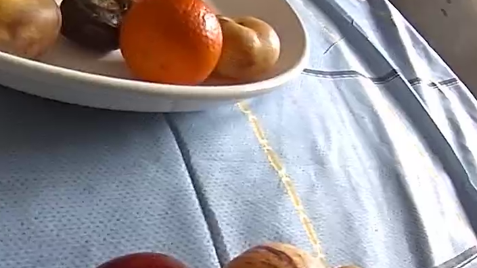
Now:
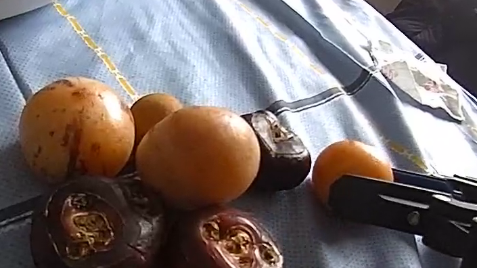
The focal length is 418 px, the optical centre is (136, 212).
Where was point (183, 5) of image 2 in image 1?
[354, 120]
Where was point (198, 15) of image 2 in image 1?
[368, 136]
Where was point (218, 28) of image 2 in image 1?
[387, 160]
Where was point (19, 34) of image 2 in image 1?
[201, 130]
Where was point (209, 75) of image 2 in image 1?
[379, 223]
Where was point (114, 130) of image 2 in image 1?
out of view
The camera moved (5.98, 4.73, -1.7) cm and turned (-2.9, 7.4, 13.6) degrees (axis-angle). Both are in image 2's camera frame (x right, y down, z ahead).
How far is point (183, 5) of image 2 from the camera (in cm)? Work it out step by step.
Match in image 1: (354, 120)
Lens distortion: too large to triangulate
Estimated depth: about 27.9 cm
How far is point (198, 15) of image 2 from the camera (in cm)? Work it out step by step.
Match in image 1: (368, 136)
Lens distortion: too large to triangulate
Estimated depth: about 27.3 cm
